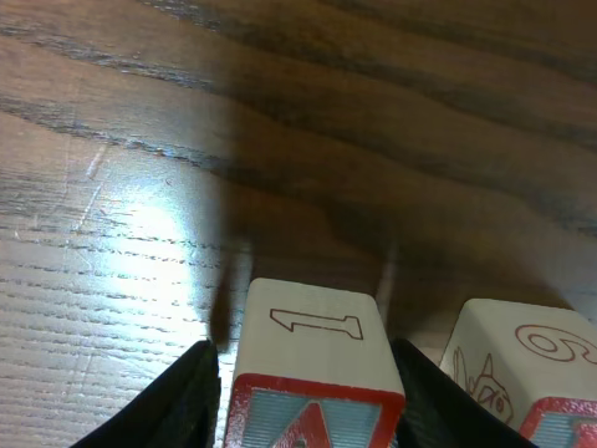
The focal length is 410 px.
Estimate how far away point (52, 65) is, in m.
0.075
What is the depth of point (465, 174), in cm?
8.4
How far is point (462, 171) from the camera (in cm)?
8.4
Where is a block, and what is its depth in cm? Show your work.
Pixel: (317, 393)
Opposite edges: (236, 361), (400, 384)
Apparent span = sqrt((400 - 236)**2 + (384 - 361)**2) = 166 px
Actual span ~ 2.9 cm
Distance = focal length * actual span / apparent span = 410 * 2.9 / 166 = 7.2 cm
